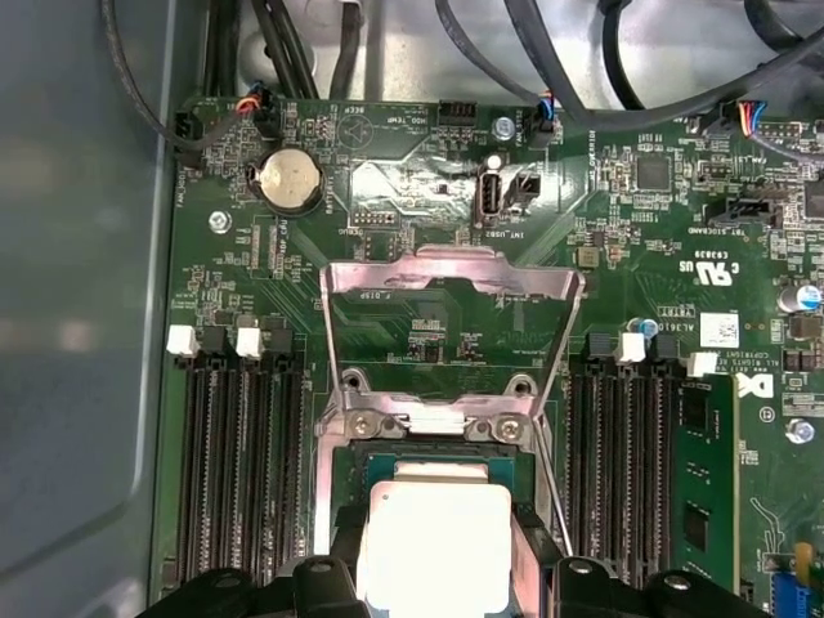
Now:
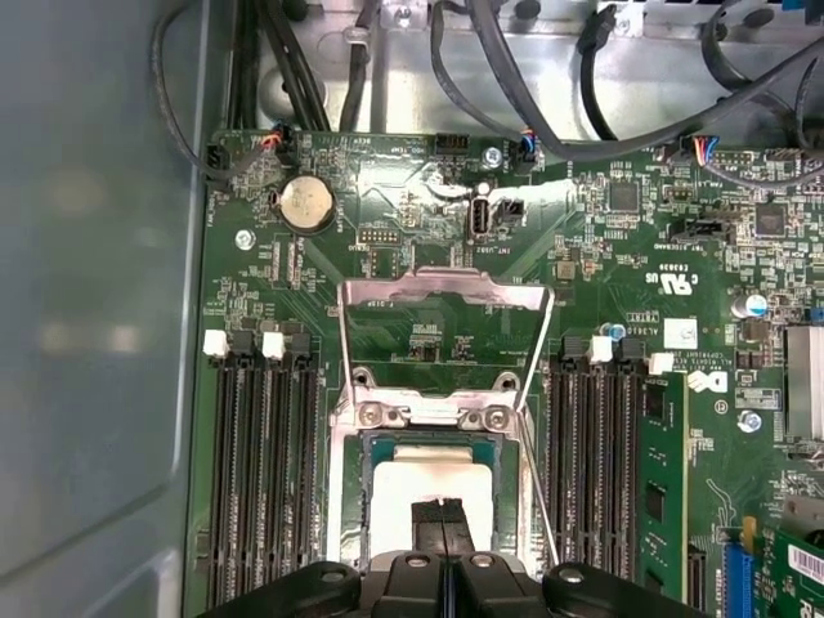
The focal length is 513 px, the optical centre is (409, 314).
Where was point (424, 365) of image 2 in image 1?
[425, 366]
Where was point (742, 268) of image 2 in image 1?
[789, 255]
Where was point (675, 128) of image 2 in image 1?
[714, 93]
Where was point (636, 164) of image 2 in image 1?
[667, 136]
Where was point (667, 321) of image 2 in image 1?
[704, 316]
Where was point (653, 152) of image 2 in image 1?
[687, 123]
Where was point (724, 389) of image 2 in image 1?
[769, 394]
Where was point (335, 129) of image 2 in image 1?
[324, 98]
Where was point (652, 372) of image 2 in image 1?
[691, 374]
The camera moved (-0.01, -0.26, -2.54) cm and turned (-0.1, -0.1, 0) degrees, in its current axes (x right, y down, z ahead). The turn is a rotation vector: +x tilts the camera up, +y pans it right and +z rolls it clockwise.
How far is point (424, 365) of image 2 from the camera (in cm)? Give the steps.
Same point in image 1: (425, 366)
Lens distortion: small
Corrected for the turn = (425, 366) rotated by (0.1, 0.1, 0) degrees = (426, 365)
Parallax in x = 426 − 424 = 2 px, too small to triangulate
Depth by eye ≈ 19.4 cm
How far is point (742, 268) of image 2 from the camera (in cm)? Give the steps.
Same point in image 1: (789, 255)
Lens distortion: small
Corrected for the turn = (789, 255) rotated by (0.1, 0.1, 0) degrees = (790, 254)
Parallax in x = 790 − 742 = 48 px
Pixels from centre = 790 − 409 = 381 px
Depth = (focal length × move right − pixels from centre × move ahead) / parallax = (513 × (-0.01) − 381 × (-2.54)) / 48 = (-5.13 − (-967.74)) / 48 = 962.61 / 48 = 20.1 cm
